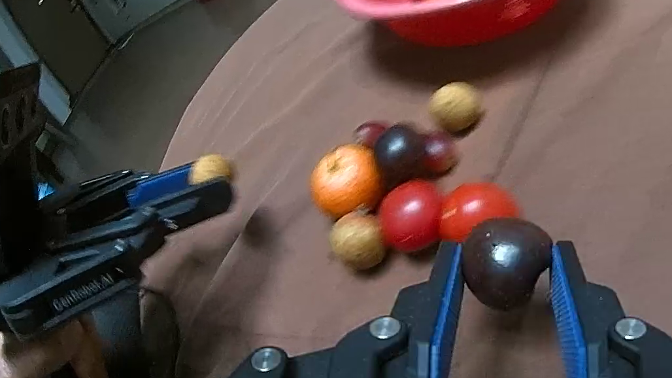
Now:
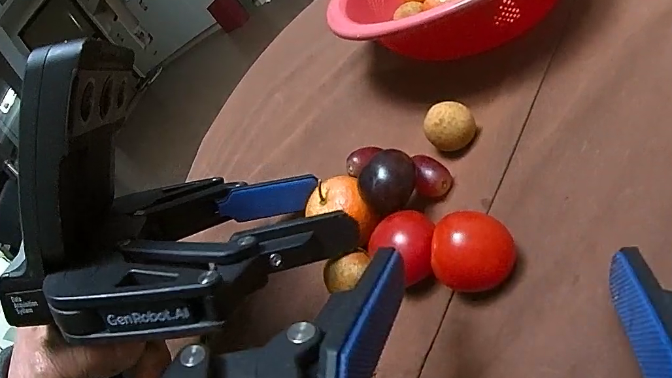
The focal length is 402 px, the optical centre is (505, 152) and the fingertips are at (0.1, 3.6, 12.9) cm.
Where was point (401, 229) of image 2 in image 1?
[415, 197]
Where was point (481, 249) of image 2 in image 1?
[496, 215]
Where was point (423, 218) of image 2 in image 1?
[433, 188]
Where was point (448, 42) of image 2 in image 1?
[454, 29]
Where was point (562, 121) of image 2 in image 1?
[561, 110]
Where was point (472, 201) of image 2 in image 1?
[477, 174]
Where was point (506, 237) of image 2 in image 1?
[517, 206]
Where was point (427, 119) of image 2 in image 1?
[435, 98]
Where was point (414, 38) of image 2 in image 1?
[421, 23]
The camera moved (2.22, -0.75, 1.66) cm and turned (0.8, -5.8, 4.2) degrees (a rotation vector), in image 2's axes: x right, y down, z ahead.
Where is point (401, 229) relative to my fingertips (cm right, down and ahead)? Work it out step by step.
Same point in image 1: (415, 197)
Lens distortion: small
Without the rotation = (415, 197) rotated by (-0.8, 5.8, -4.2) degrees = (460, 207)
Parallax in x = 460 − 401 = 59 px
Pixels from centre = 460 − 505 = -45 px
Depth = (focal length × move right − pixels from centre × move ahead) ÷ parallax = (402 × 2.22 − (-45) × 1.66) ÷ 59 = (892.44 − (-74.7)) ÷ 59 = 967.14 ÷ 59 = 16.4 cm
Right of the camera ≈ -4.4 cm
Down from the camera ≈ 3.3 cm
Offset = (right, down, depth) − fingertips = (-4.4, 3.3, 16.4) − (0.1, 3.6, 12.9) = (-4.5, -0.3, 3.5) cm
If I closed now, would that point be between the fingertips? no
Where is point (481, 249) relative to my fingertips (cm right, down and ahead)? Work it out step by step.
Same point in image 1: (496, 215)
Lens distortion: small
Without the rotation = (496, 215) rotated by (-0.8, 5.8, -4.2) degrees = (542, 220)
Parallax in x = 542 − 481 = 61 px
Pixels from centre = 542 − 505 = 37 px
Depth = (focal length × move right − pixels from centre × move ahead) ÷ parallax = (402 × 2.22 − 37 × 1.66) ÷ 61 = (892.44 − 61.42) ÷ 61 = 831.02 ÷ 61 = 13.6 cm
Right of the camera = (x − centre x) × depth ÷ focal length = (481 − 505) × 13.6 ÷ 402 = -0.8 cm
Down from the camera = (y − centre y) × depth ÷ focal length = (249 − 152) × 13.6 ÷ 402 = 3.3 cm
Offset = (right, down, depth) − fingertips = (-0.8, 3.3, 13.6) − (0.1, 3.6, 12.9) = (-0.9, -0.3, 0.7) cm
If I closed now, would that point be between the fingertips? maybe
